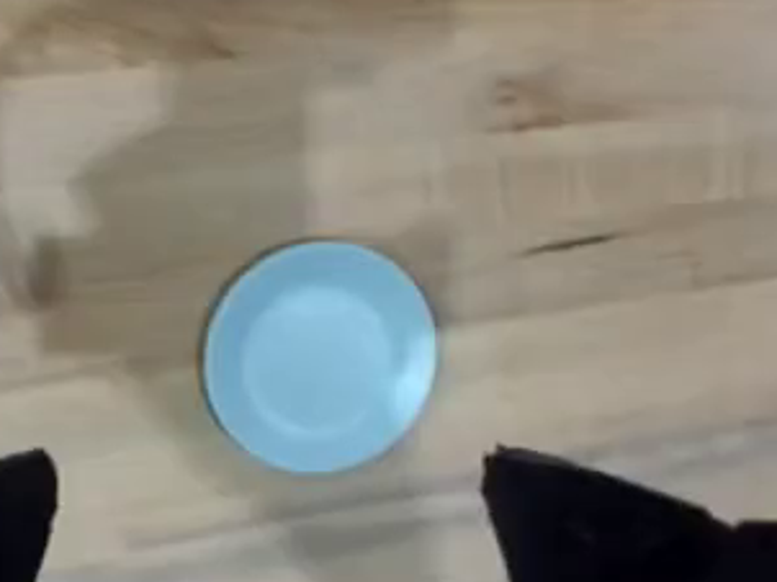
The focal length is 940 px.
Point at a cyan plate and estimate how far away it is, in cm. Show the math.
Location: (320, 341)
Endpoints: (204, 357), (436, 357)
Span in pixels = 436 - 204 = 232 px
Physical span ≈ 11.4 cm
Depth = focal length · physical span / span in pixels = 940 · 11.4 / 232 = 46.2 cm
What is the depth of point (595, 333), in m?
0.486
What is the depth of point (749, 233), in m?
0.489
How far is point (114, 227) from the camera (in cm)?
42.6
